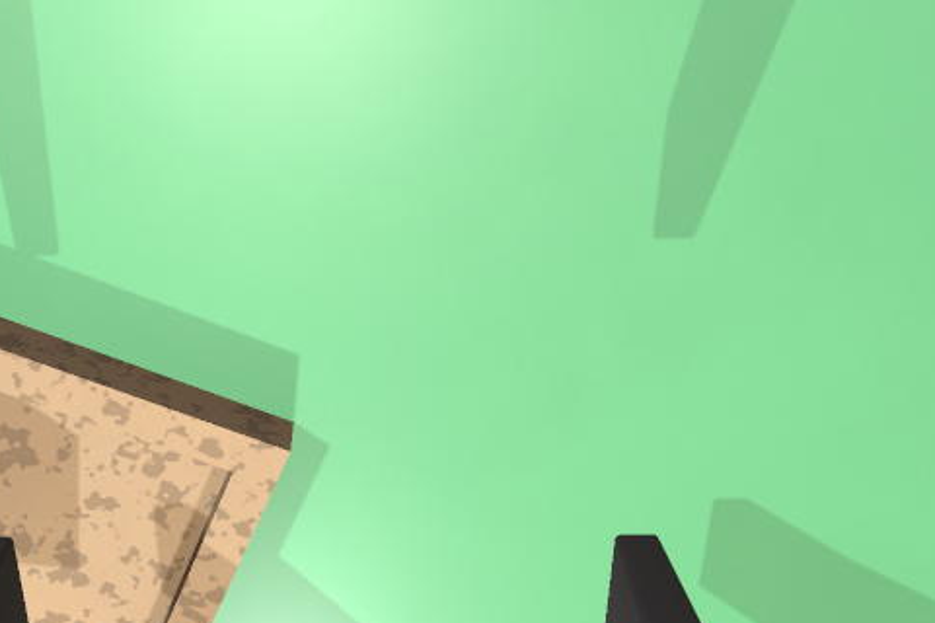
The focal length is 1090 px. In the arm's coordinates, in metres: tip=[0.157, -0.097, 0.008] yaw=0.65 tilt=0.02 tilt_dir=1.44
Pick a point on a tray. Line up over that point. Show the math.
Tray: pixel (63, 477)
Spot straight below the gripper: (323, 458)
Error right in the image ≈ -0.047 m
Error up in the image ≈ -0.002 m
Image right, in the arm's axes = (cos(yaw), sin(yaw)) = (cos(0.65), sin(0.65)) = (0.796, 0.605)
Image up, in the arm's axes = (-sin(yaw), cos(yaw)) = (-0.605, 0.796)
Move = error right × image right + error up × image up = -0.047 × (0.796, 0.605) + (-0.002) × (-0.605, 0.796) = (-0.036, -0.030) m
Goal = tip + move = (0.157, -0.097) + (-0.036, -0.030) = (0.121, -0.127) m
Length of the move = √((-0.036)² + (-0.030)²) = 0.047 m
Lined up before moving (within 0.02 m)? 0.047 ≥ 0.02, so no
